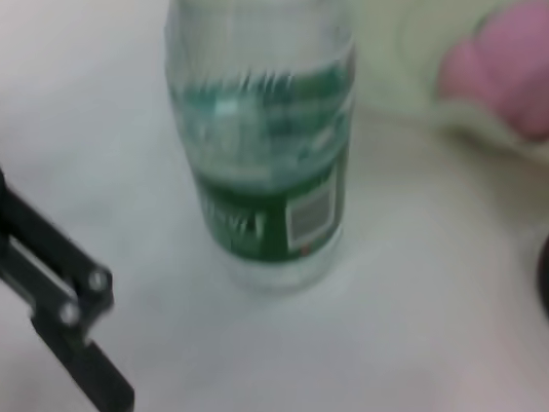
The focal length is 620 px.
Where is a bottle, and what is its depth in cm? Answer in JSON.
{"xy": [261, 43], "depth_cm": 17.1}
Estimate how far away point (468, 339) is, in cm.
25.1
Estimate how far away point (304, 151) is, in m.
0.196
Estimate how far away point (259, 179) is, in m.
0.200
